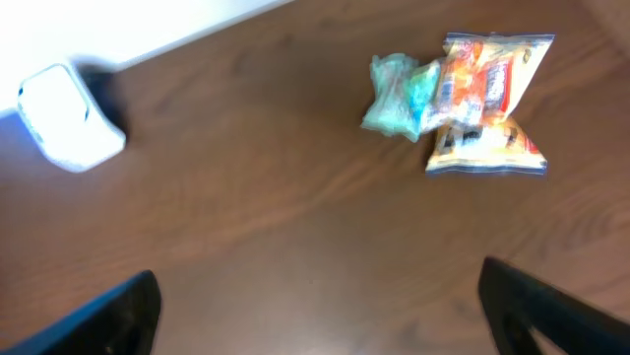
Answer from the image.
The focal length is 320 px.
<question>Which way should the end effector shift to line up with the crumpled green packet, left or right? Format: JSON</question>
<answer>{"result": "right"}</answer>
